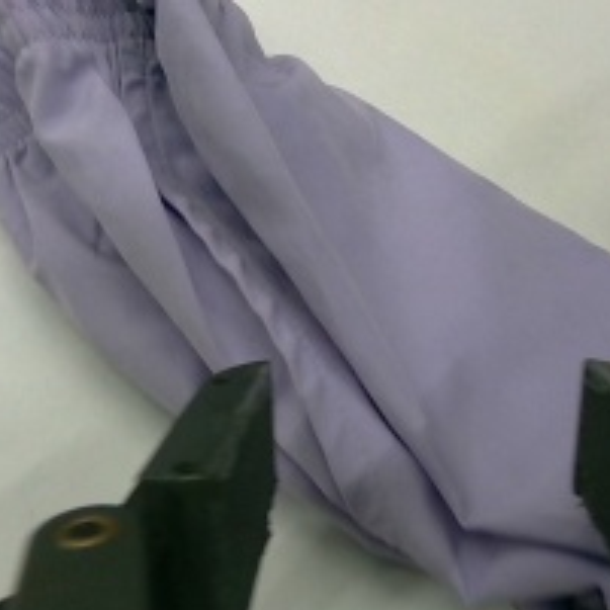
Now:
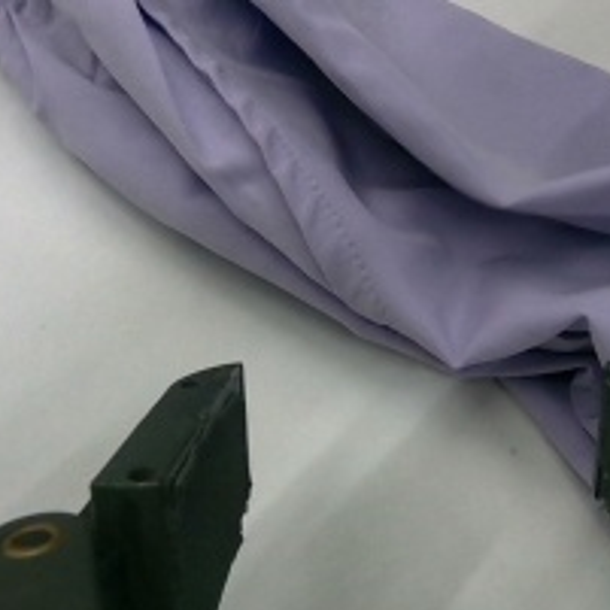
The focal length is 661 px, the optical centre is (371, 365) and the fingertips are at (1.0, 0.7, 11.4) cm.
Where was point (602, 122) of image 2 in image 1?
out of view
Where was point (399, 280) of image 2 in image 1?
[418, 514]
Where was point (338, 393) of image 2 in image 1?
[341, 600]
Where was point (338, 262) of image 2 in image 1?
[360, 492]
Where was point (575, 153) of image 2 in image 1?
[568, 338]
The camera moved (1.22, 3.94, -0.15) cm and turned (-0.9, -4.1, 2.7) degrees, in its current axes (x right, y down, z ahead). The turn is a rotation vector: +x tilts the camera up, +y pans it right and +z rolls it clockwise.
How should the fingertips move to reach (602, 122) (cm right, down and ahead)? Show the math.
In image 1: out of view, so can't triangulate
Estimated depth ≈ 14.7 cm
Right of the camera = (x - centre x) * depth / focal length = (602 - 371) * 14.7 / 661 = 5.1 cm
Down from the camera = (y - centre y) * depth / focal length = (122 - 365) * 14.7 / 661 = -5.4 cm
From the fingertips = (right, down, depth) - fingertips = (5.1, -5.4, 14.7) - (1.0, 0.7, 11.4) = (4.1, -6.1, 3.3) cm
If I closed now, would that point be between the fingertips? no
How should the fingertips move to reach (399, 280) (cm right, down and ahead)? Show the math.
In image 1: (418, 514)
Lens distortion: small
Without the rotation = (418, 514) rotated by (0.9, 4.1, -2.7) degrees = (472, 501)
Disparity in y = 501 - 280 = 221 px
Pixels from centre = 501 - 365 = 136 px
Depth = (focal length * move down - pixels from centre * move ahead) / disparity = (661 * 3.94 - 136 * (-0.15)) / 221 = (2604.34 - (-20.4)) / 221 = 2624.74 / 221 = 11.9 cm
Right of the camera = (x - centre x) * depth / focal length = (399 - 371) * 11.9 / 661 = 0.5 cm
Down from the camera = (y - centre y) * depth / focal length = (280 - 365) * 11.9 / 661 = -1.5 cm
From the fingertips = (right, down, depth) - fingertips = (0.5, -1.5, 11.9) - (1.0, 0.7, 11.4) = (-0.5, -2.2, 0.5) cm
If I closed now, would that point be between the fingertips? no
